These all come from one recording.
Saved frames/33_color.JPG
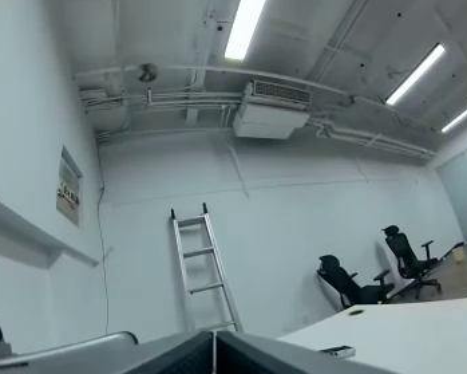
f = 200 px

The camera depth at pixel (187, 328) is 5.2 feet.
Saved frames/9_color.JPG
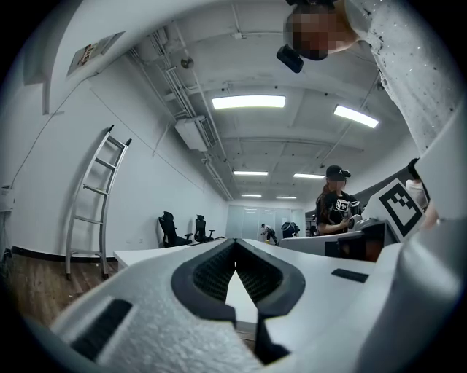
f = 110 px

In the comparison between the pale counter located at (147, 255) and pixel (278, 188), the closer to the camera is the pale counter located at (147, 255).
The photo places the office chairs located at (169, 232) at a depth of 6.7 feet.
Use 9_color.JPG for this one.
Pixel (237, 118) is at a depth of 8.5 feet.
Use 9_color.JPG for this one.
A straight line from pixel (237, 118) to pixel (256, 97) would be 4.0 feet long.
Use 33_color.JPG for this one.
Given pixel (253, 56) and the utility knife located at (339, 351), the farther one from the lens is pixel (253, 56).
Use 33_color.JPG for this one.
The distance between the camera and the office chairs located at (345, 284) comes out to 6.6 feet.
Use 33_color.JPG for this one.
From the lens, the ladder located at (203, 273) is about 6.3 feet away.
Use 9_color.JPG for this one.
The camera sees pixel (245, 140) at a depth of 10.6 feet.
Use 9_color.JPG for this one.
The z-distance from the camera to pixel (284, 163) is 14.7 feet.
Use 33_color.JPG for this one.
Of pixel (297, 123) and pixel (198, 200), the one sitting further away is pixel (297, 123).
